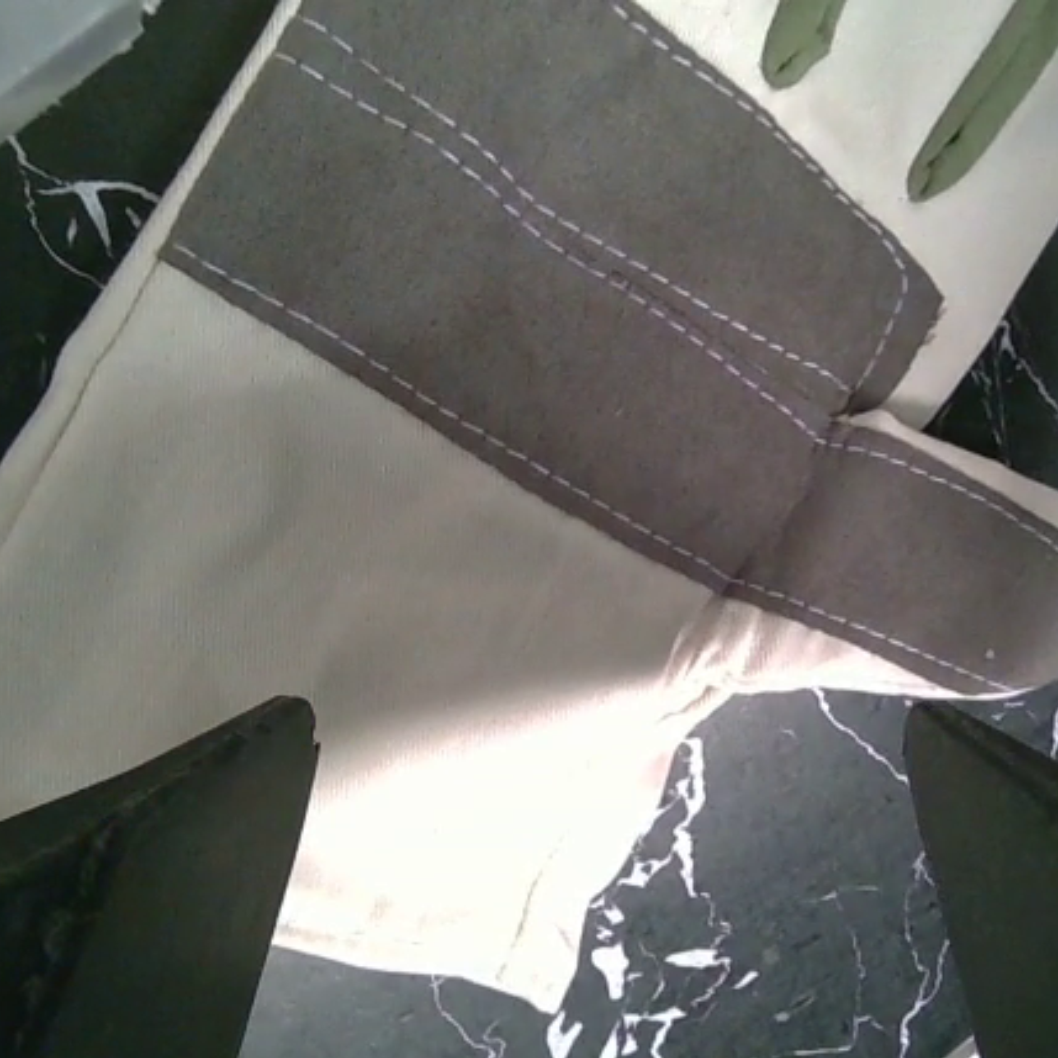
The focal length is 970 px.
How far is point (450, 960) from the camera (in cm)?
17.4
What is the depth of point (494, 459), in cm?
15.4
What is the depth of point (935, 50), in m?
0.169
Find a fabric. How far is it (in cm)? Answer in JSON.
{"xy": [487, 469], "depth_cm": 15.5}
